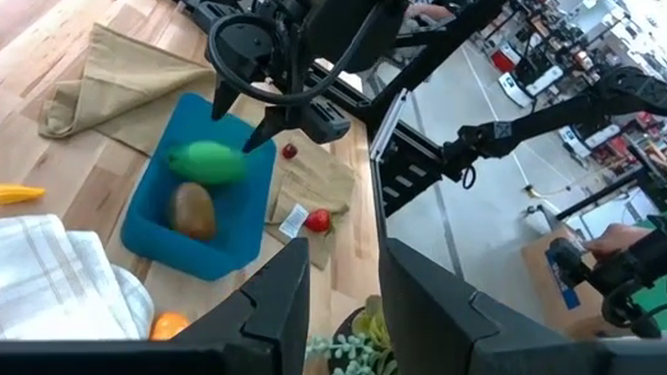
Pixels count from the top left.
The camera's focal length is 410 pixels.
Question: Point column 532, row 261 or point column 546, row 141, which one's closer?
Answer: point column 532, row 261

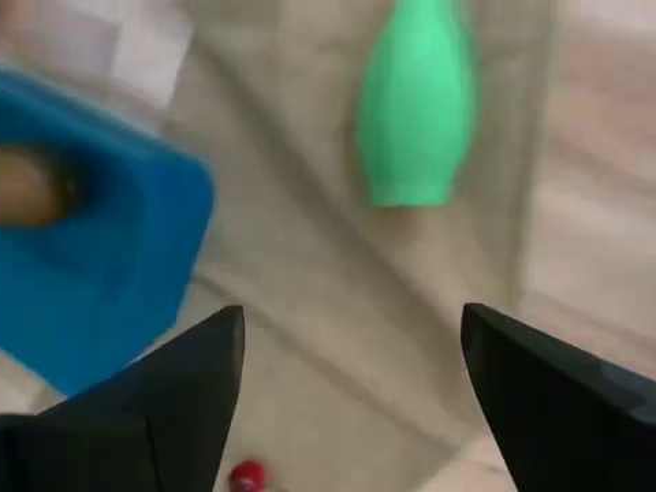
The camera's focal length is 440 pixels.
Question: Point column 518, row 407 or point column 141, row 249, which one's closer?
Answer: point column 518, row 407

